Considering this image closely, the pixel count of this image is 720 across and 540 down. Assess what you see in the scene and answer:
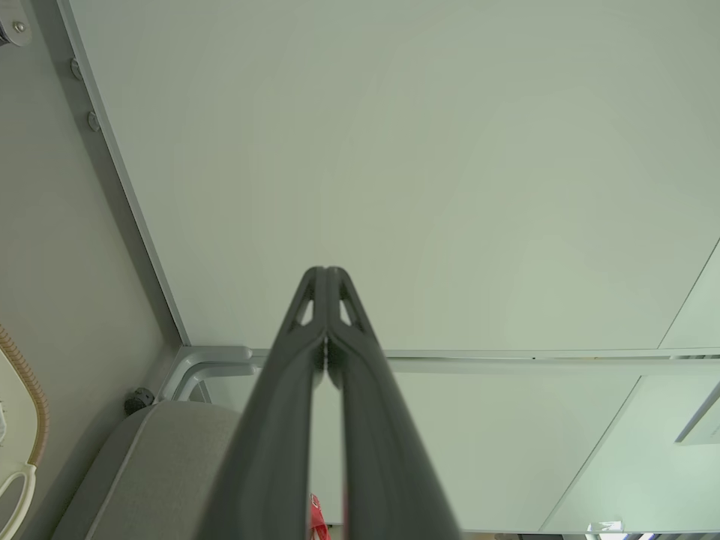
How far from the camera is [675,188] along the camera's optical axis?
653mm

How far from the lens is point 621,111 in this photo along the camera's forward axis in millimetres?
584

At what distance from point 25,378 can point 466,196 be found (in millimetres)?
691

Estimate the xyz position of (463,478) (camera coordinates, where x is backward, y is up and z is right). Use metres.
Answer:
(-1.202, -0.653, 0.325)

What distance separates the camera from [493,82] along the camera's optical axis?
0.562 metres

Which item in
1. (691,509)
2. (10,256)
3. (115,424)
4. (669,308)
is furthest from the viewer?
(691,509)

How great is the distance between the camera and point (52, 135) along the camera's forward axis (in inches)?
21.45

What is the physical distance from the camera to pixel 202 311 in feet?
2.756

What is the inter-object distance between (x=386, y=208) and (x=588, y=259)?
0.396 metres

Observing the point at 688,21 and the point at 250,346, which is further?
the point at 250,346

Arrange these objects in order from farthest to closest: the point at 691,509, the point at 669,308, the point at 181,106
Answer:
the point at 691,509 → the point at 669,308 → the point at 181,106

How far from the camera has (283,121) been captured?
23.54 inches

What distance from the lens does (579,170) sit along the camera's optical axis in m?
0.639

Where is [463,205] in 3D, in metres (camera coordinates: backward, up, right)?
(-0.683, 0.119, 0.187)

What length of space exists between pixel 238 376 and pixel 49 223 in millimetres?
595

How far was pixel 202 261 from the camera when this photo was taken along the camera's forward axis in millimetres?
758

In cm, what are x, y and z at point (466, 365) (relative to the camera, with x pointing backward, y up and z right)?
(-91.2, -22.6, 25.2)

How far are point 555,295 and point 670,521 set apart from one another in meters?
1.187

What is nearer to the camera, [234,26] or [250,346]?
[234,26]

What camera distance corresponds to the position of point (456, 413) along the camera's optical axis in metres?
1.010

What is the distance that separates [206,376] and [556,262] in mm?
865

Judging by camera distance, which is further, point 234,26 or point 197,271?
point 197,271

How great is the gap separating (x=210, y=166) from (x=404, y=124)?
0.351m
